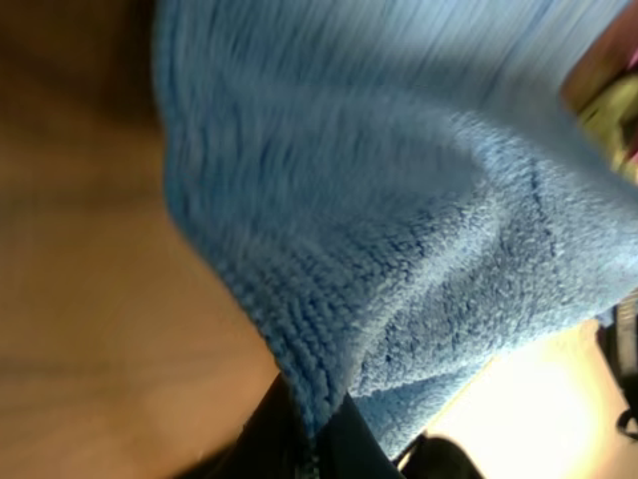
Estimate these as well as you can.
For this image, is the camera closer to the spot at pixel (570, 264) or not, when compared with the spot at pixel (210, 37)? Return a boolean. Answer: False
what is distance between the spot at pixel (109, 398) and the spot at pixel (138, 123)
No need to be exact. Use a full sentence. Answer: The distance of the spot at pixel (109, 398) from the spot at pixel (138, 123) is about 11 cm.
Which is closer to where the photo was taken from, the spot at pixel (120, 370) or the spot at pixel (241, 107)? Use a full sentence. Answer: Comparing the spot at pixel (120, 370) with the spot at pixel (241, 107), the nearer to the camera is the spot at pixel (241, 107).
